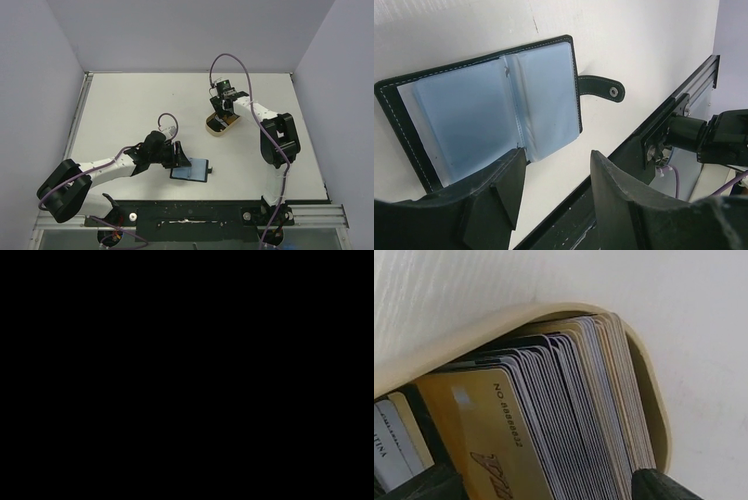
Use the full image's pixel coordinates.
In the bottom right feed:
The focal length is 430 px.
Input: how much further forward from fingertips to the tan-gold card at [500, 470]
A rough figure will do.
Output: 6 mm
Input: From the jaws, how far left or right is the tan-gold card at [500, 470]? A rough figure will do.
Output: 17 mm to the left
Input: Find the left/right offset of the credit cards at [554, 444] relative to the tips of the gripper. A rough figure will do.
Output: 4 mm to the right
